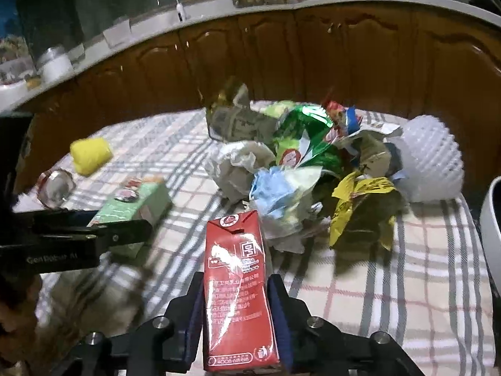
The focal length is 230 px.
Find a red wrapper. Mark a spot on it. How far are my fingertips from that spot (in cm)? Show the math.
Where the fingertips would meet: pixel (237, 283), depth ≈ 12.9 cm
Red wrapper: pixel (239, 341), depth ≈ 8.5 cm
Ahead = object depth - fingertip depth = 8.5 - 12.9 = -4.4 cm
Right of the fingertips ≈ 0.1 cm
Down from the fingertips ≈ 1.3 cm
Straight-line distance = sqrt(ahead^2 + right^2 + down^2) = sqrt((-4.4)^2 + 0.1^2 + 1.3^2) = 4.6 cm
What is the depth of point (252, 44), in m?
1.06
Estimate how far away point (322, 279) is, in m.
0.15
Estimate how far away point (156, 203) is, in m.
0.22
